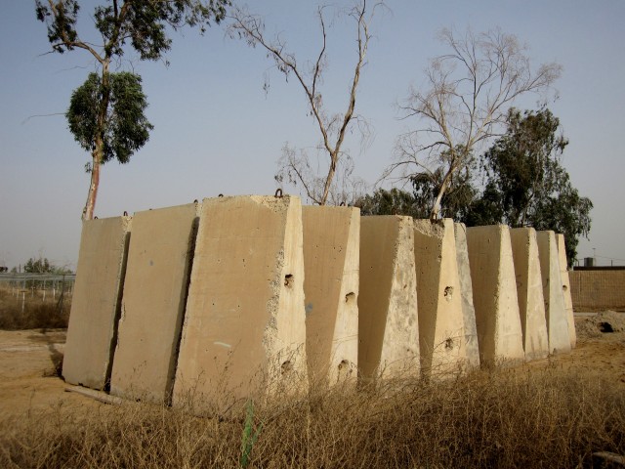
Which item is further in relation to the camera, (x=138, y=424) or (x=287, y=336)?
(x=287, y=336)

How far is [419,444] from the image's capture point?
4.23 meters

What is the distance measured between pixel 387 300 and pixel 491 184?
76.5ft

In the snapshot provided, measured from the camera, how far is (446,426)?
4453 millimetres

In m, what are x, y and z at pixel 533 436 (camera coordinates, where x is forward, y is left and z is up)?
(4.30, -1.63, -1.48)

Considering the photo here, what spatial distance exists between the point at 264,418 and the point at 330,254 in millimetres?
2409

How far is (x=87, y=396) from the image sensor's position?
6.75 m

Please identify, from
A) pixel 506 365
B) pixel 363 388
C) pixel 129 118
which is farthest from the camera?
pixel 129 118

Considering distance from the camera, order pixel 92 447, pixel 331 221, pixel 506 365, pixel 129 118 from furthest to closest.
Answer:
1. pixel 129 118
2. pixel 506 365
3. pixel 331 221
4. pixel 92 447

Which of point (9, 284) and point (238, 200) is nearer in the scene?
point (238, 200)

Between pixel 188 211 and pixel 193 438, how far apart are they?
3.02 metres

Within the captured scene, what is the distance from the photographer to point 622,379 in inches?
308

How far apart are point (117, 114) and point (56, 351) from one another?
5.20 metres

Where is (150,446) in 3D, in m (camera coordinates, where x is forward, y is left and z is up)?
(3.69, 1.02, -1.33)

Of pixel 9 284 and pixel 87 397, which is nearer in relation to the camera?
pixel 87 397

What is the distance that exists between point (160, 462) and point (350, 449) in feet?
3.95

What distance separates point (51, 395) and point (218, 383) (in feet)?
9.61

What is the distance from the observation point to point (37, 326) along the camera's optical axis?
15.4 metres

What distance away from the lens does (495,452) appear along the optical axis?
4.32 m

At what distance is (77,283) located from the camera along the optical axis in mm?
8250

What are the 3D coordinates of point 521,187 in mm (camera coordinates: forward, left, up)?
(27438, -9837, 2224)

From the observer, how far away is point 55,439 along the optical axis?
3.85 metres

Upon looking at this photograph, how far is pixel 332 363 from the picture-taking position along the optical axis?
579cm
